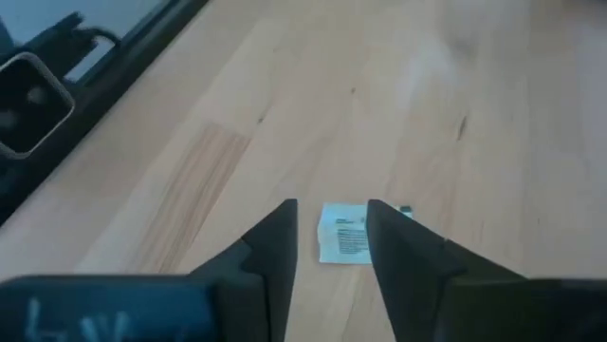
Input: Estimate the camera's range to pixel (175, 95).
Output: 0.207 meters
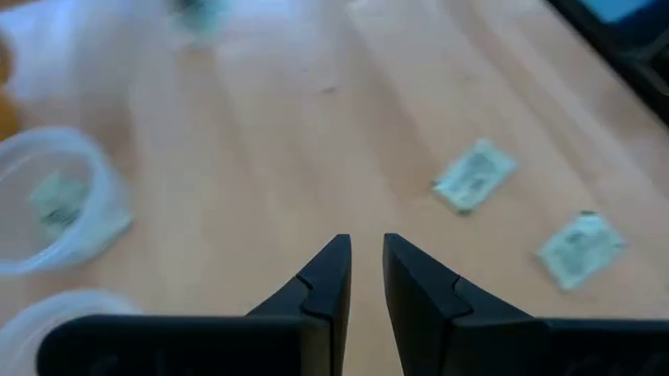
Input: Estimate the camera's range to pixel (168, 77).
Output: 0.330 meters
